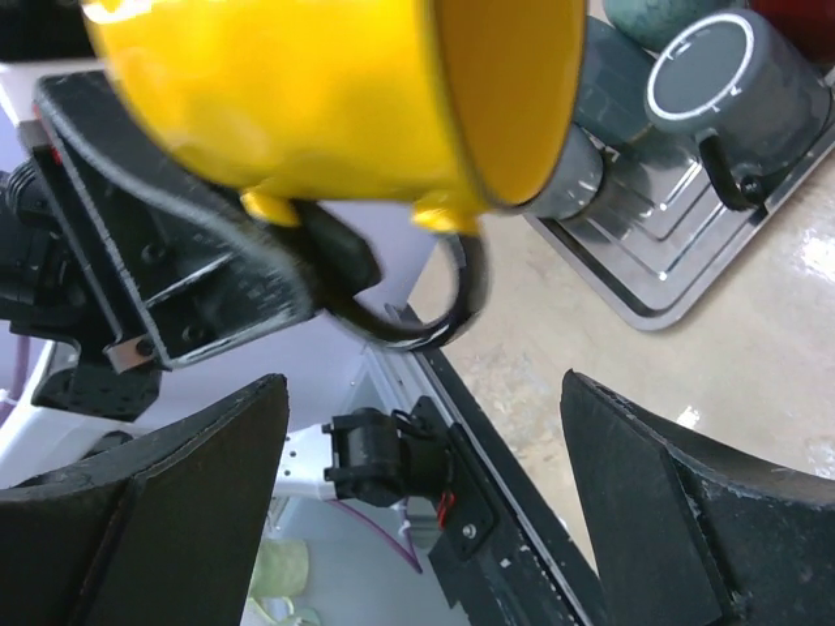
Operator: If a flashlight at the red mug located at (804, 20) were aimed straight at the yellow mug located at (431, 104), which way across the photo would its beam point, left or right?
Robot: left
Operator: Sweeping the red mug located at (804, 20) closer to the yellow mug located at (431, 104): fingers go on which side of the red mug located at (804, 20), right or left, in the camera view?
Robot: right
Operator: Which side of the metal tray located at (656, 235) do I nudge, right or left, so it ends up farther from the middle of the image?
Robot: left
Operator: If this photo were printed on thin paper and viewed from the front, which side would the metal tray located at (656, 235) be on, right or left?
Robot: right
Operator: Suppose a depth-based mist overlay is applied to the picture. Which of the yellow mug located at (431, 104) or the red mug located at (804, 20) would be hidden more by the mist?
Robot: the red mug
